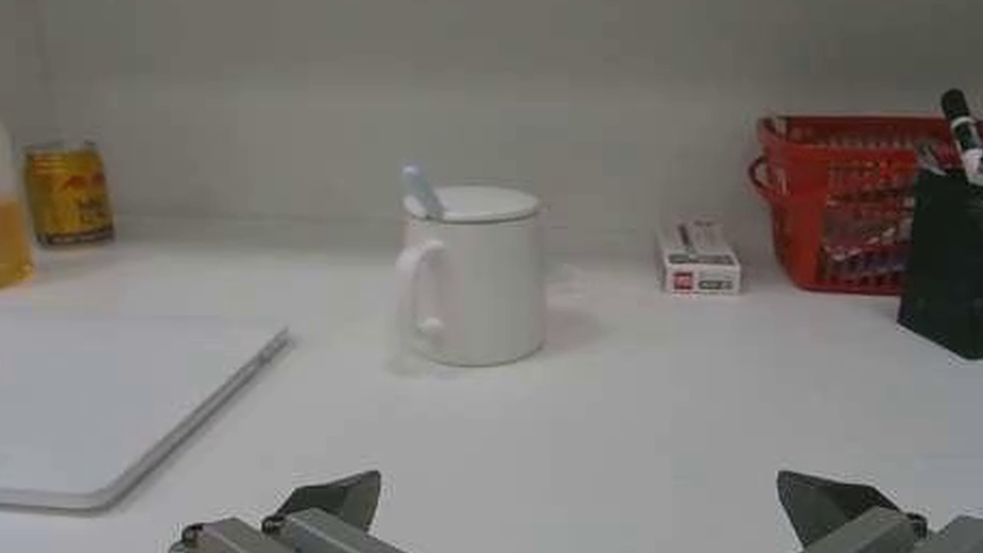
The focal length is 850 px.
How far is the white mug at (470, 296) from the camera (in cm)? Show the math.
Real size ≈ 11.1 cm
Endpoints: (470, 186), (470, 366)
Size in pixels = 366 - 186 = 180 px
Depth = focal length * real size / size in pixels = 850 * 11.1 / 180 = 52.4 cm
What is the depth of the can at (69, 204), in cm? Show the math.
Real size ≈ 8.8 cm
Endpoints: (59, 143), (76, 243)
Size in pixels = sqrt((76 - 59)^2 + (243 - 143)^2) = 101 px
Depth = focal length * real size / size in pixels = 850 * 8.8 / 101 = 74.1 cm
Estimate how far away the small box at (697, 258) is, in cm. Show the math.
Real size ≈ 6.0 cm
Endpoints: (660, 258), (737, 258)
Size in pixels = 737 - 660 = 77 px
Depth = focal length * real size / size in pixels = 850 * 6.0 / 77 = 66.2 cm
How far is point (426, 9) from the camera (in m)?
0.782
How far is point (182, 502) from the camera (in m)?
0.379
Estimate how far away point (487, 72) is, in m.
0.794
